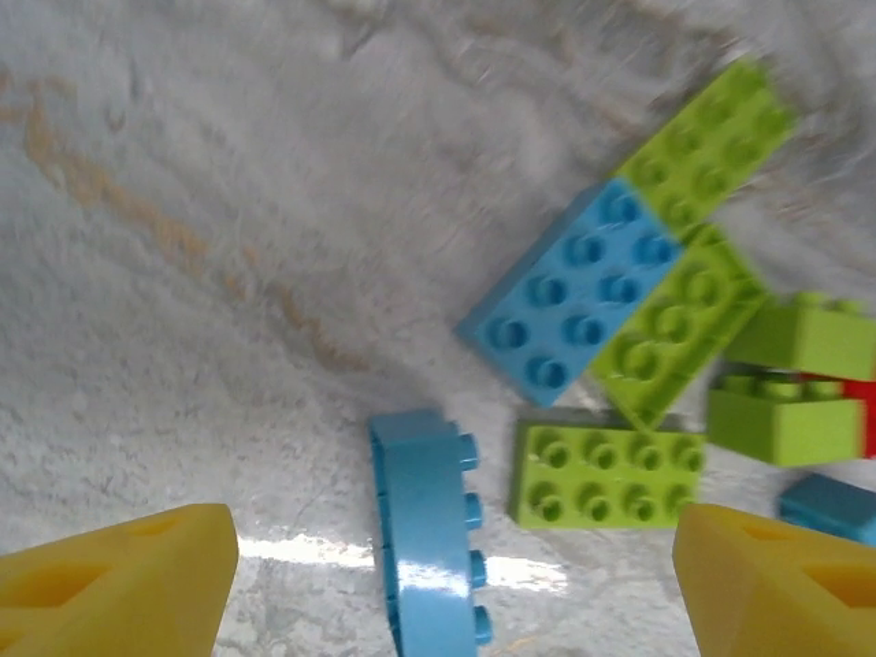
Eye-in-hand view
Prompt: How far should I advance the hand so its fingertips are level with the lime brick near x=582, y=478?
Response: 0.061 meters

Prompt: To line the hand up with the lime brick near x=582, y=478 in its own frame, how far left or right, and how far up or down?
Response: Right 0.040 meters; down 0.041 meters

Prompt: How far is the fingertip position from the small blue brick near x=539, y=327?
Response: 0.071 meters

